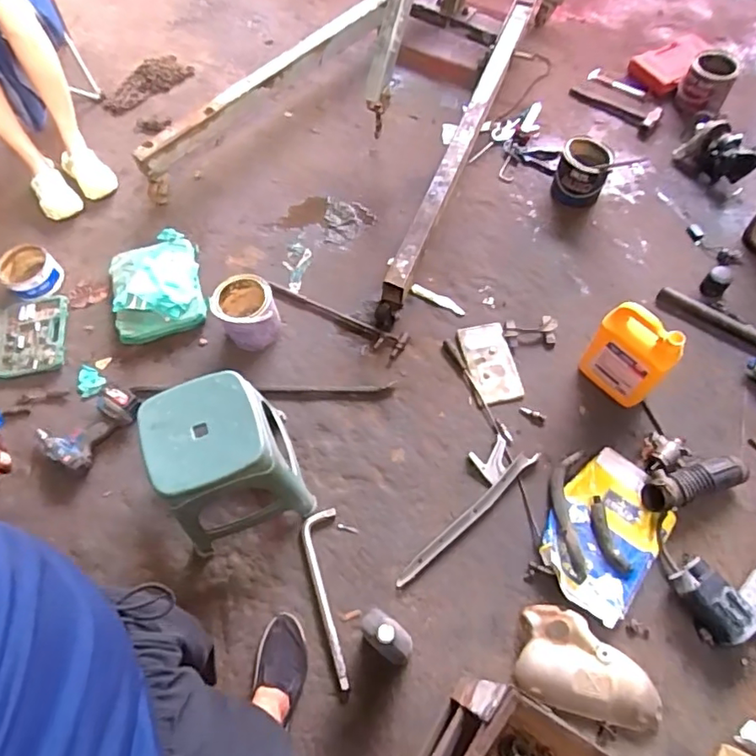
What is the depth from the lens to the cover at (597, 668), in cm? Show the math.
Edges: (515, 662), (662, 707)
Actual span across the view ≈ 32.6 cm
Span in the image = sqrt((662 - 515)^2 + (707 - 662)^2) = 154 px
Focal length ≈ 560 px
Distance from the camera = focal length * actual span / span in the image = 560 * 32.6 / 154 = 118.5 cm
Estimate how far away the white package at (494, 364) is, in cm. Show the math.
Edges: (476, 325), (504, 403)
Actual span across the view ≈ 23.0 cm
Span in the image = sqrt((504 - 476)^2 + (403 - 325)^2) = 83 px
Distance from the camera = focal length * actual span / span in the image = 560 * 23.0 / 83 = 155.2 cm
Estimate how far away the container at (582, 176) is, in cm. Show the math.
Edges: (595, 139), (566, 205)
Actual span across the view ≈ 22.6 cm
Span in the image = sqrt((595 - 566)^2 + (205 - 139)^2) = 72 px
Distance from the camera = focal length * actual span / span in the image = 560 * 22.6 / 72 = 175.8 cm
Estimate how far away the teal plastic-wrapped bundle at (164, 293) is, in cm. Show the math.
Edges: (161, 231), (160, 338)
Actual span across the view ≈ 32.9 cm
Span in the image = sqrt((161 - 160)^2 + (338 - 231)^2) = 107 px
Distance from the camera = focal length * actual span / span in the image = 560 * 32.9 / 107 = 172.2 cm
